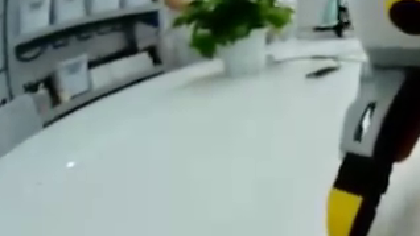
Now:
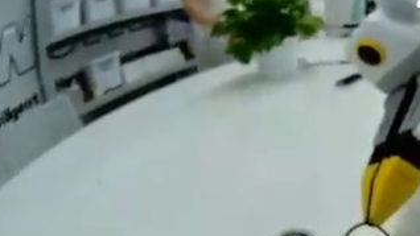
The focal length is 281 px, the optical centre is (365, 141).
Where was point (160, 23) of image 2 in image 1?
[129, 26]
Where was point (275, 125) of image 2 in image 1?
[235, 118]
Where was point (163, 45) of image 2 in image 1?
[131, 50]
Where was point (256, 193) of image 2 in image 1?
[203, 195]
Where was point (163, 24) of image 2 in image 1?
[132, 28]
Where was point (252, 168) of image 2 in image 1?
[202, 165]
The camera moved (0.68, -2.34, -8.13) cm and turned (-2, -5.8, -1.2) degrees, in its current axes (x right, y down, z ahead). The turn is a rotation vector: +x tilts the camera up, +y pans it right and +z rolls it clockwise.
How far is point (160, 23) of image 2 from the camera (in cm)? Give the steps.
In image 1: (129, 26)
Lens distortion: too large to triangulate
Depth: about 198.8 cm
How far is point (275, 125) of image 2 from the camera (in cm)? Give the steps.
In image 1: (235, 118)
Lens distortion: too large to triangulate
Depth: about 48.8 cm
